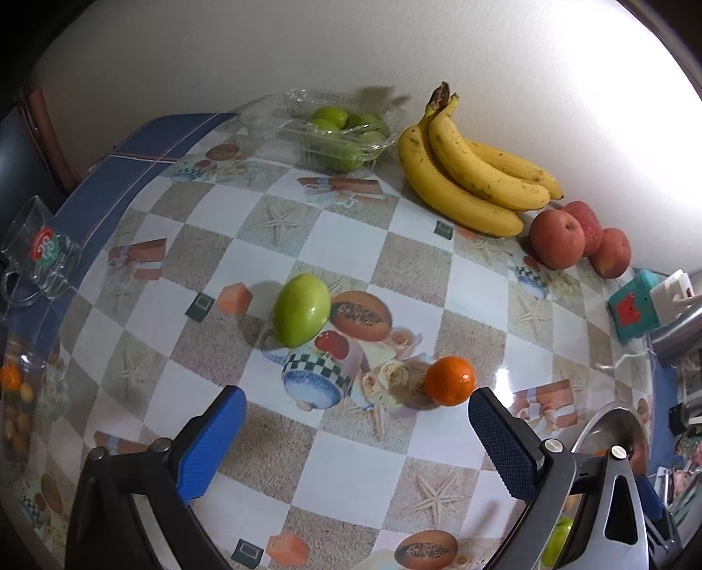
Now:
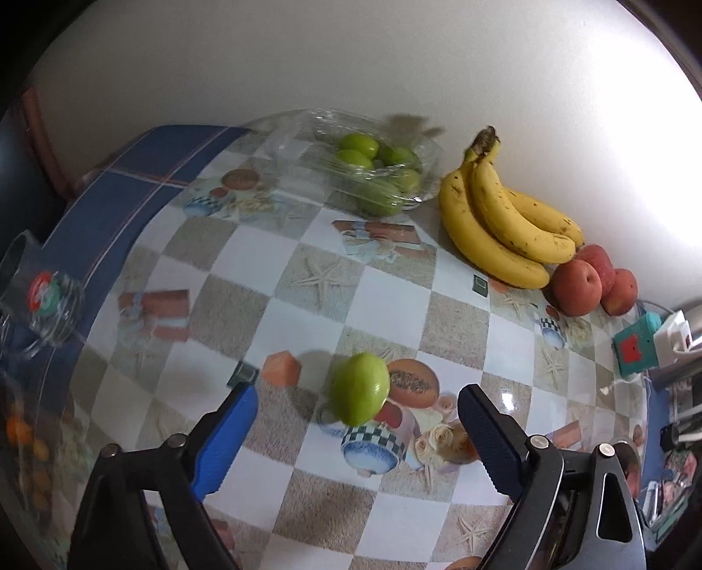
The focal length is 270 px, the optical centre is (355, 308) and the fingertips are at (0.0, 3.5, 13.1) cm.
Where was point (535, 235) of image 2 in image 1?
[499, 177]
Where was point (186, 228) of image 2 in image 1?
[170, 191]
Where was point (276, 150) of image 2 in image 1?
[252, 122]
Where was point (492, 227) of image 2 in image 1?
[452, 173]
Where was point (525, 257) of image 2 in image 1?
[490, 201]
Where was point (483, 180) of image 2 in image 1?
[439, 130]
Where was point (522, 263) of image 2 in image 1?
[489, 208]
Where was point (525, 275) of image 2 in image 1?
[493, 220]
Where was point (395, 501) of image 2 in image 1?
[338, 444]
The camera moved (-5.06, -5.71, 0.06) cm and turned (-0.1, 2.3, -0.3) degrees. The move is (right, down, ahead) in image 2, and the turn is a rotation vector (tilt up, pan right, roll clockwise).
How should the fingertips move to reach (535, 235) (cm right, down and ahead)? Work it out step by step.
Match in image 1: (499, 177)
Lens distortion: too large to triangulate
Depth by eye ≈ 23.2 cm
Right of the camera ≈ 19.1 cm
Down from the camera ≈ -7.8 cm
Offset = (right, down, depth) - fingertips = (19.1, -7.8, 23.2) - (0.0, 3.5, 13.1) = (19.1, -11.3, 10.1) cm
Between the fingers? no
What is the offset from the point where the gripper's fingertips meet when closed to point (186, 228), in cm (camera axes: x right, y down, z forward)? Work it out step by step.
Match in image 1: (170, 191)
Lens distortion: too large to triangulate
Depth by eye ≈ 23.7 cm
Right of the camera ≈ -18.0 cm
Down from the camera ≈ -8.5 cm
Offset = (right, down, depth) - fingertips = (-18.0, -8.5, 23.7) - (0.0, 3.5, 13.1) = (-18.0, -12.0, 10.6) cm
Between the fingers? no
